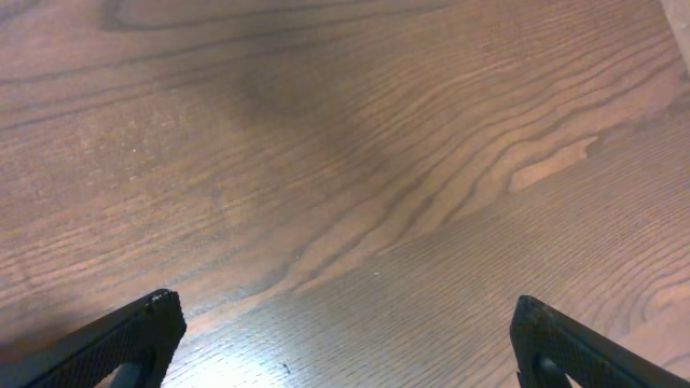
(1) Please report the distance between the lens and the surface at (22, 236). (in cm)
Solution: 25 cm.
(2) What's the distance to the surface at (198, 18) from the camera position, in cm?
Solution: 29 cm.
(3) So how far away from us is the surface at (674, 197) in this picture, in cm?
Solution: 39 cm.
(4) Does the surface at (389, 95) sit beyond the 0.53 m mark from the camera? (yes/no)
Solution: No.
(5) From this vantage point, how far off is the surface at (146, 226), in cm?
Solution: 27 cm.
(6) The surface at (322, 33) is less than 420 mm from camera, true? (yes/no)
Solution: Yes.
